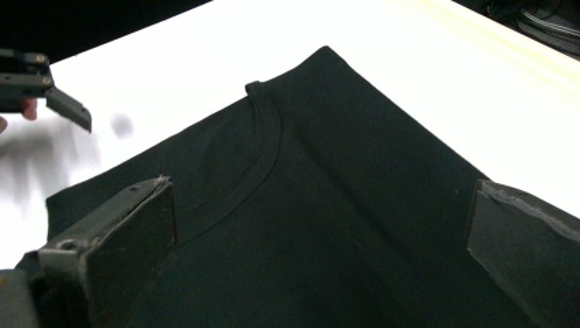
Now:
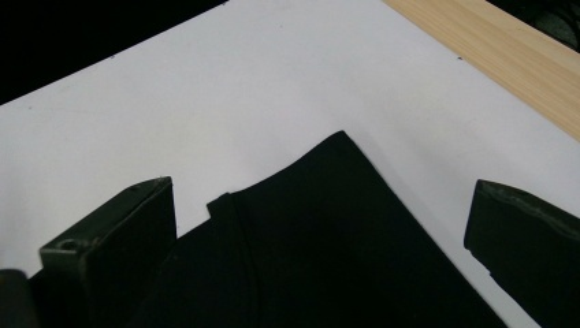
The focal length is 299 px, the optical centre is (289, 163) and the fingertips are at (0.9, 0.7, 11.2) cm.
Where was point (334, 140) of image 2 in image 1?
[322, 52]
